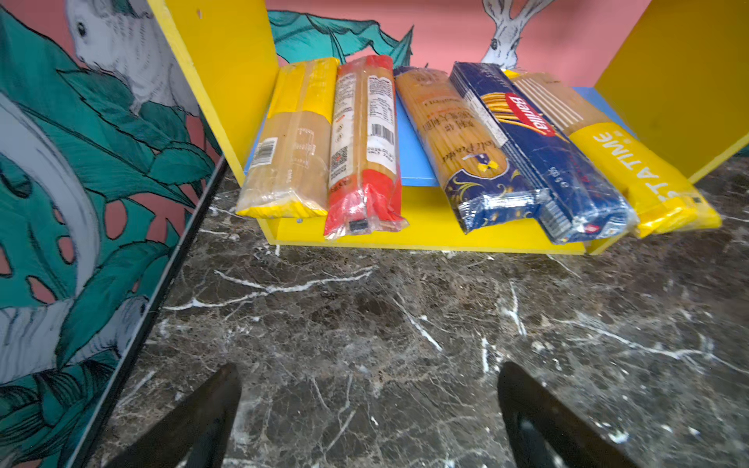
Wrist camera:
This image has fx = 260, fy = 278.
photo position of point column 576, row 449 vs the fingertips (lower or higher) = Lower.
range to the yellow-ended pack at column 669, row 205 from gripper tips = 30.6 centimetres.
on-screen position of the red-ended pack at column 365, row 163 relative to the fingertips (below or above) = Above.
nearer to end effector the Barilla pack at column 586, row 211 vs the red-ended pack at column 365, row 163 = The red-ended pack.
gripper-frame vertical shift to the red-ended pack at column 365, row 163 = Up 2.7 centimetres.
